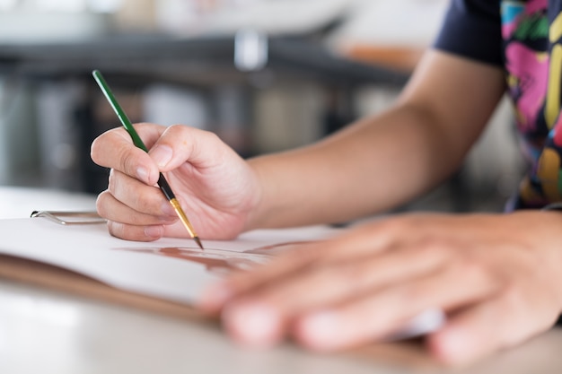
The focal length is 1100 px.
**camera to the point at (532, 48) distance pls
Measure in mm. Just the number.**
858

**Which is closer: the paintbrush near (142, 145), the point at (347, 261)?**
point at (347, 261)

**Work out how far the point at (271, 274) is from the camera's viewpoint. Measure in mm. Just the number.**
533

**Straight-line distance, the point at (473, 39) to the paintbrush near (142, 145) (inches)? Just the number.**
14.1

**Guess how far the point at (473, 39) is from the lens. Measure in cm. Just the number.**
94.3

